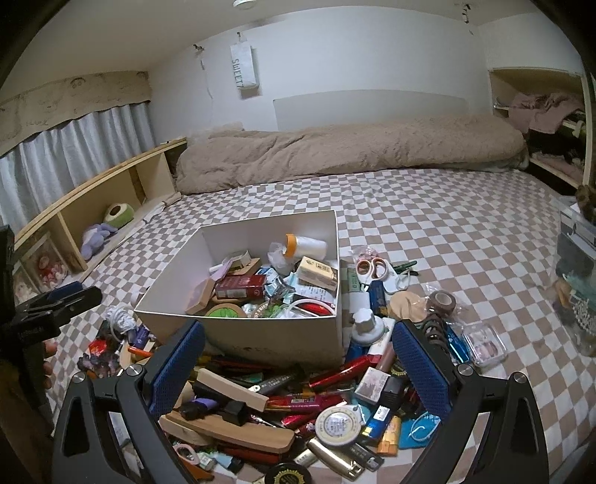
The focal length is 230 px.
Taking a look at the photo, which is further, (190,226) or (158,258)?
(190,226)

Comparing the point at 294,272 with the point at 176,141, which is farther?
the point at 176,141

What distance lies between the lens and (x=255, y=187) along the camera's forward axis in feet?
3.328

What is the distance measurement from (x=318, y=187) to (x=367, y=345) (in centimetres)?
71.4

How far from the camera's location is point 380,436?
0.594ft

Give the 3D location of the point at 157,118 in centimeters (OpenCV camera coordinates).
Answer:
(-98.9, -95.6, 115.1)

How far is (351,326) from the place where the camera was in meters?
0.345

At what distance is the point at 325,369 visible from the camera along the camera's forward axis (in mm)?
278

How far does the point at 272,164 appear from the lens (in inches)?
40.19

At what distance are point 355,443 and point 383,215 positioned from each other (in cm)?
56.9

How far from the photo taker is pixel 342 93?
3.353ft

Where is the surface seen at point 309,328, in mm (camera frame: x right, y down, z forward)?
(10, 78, 238)

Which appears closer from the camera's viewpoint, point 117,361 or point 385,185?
point 117,361

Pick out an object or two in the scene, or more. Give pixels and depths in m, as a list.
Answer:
- round tape measure [338, 423]: 0.204 m
- brown tape roll [441, 301]: 0.298 m

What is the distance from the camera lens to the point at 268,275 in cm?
46.5

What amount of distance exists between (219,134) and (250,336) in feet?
3.849

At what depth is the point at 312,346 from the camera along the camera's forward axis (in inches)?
10.12

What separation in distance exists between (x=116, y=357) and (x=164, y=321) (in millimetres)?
188
